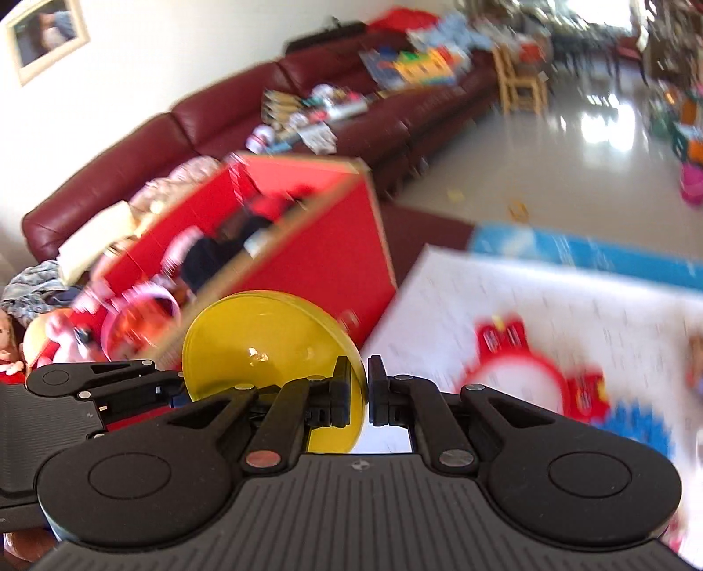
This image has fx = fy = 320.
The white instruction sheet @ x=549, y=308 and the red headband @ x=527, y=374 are 0.107 metres apart.
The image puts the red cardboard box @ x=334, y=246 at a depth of 0.360 metres.
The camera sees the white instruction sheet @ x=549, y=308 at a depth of 0.388 metres.
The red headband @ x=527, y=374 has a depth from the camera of 0.336 metres.
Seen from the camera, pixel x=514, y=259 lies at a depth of 0.473 metres.
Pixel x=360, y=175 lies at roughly 0.344 metres from the camera.
